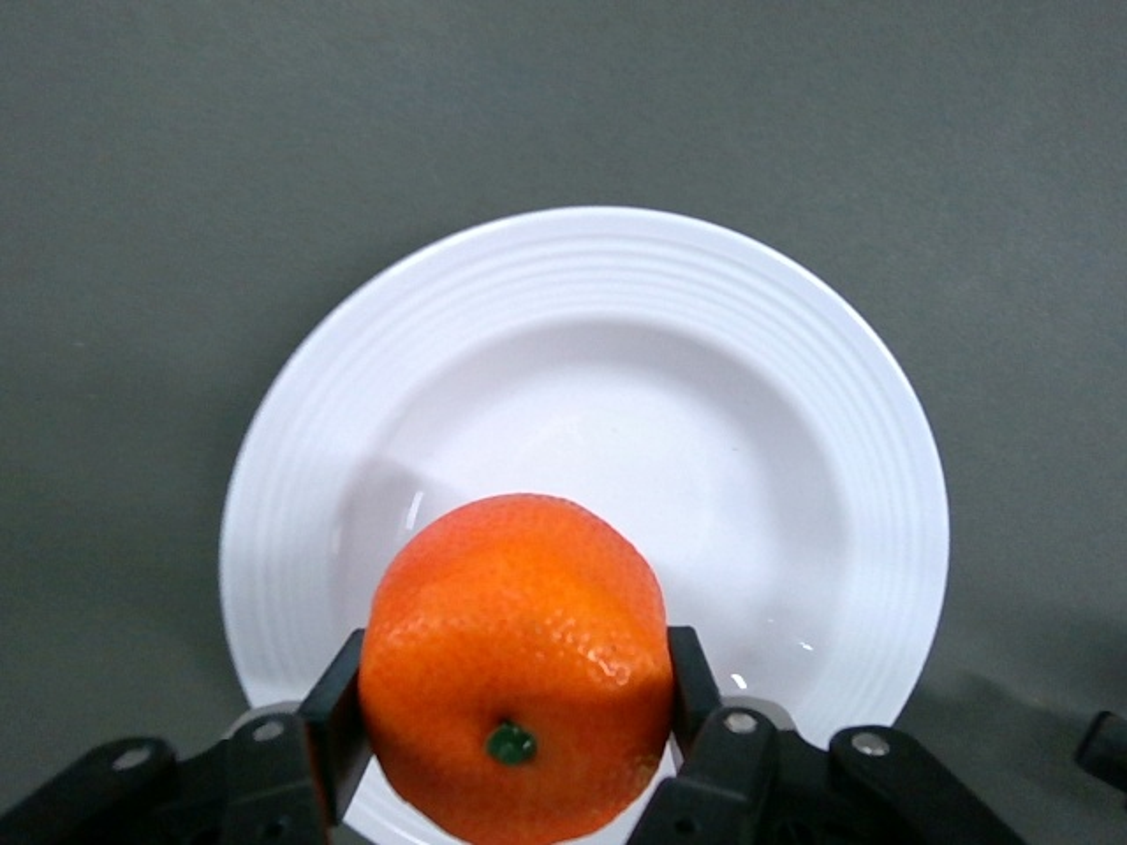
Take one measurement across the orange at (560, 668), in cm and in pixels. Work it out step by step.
True span ~ 6.0 cm
Edges: (360, 668), (671, 668)
Span in the image = 671 - 360 = 311 px
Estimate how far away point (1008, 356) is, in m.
0.242
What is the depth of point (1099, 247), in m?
0.238
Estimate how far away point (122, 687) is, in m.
0.235
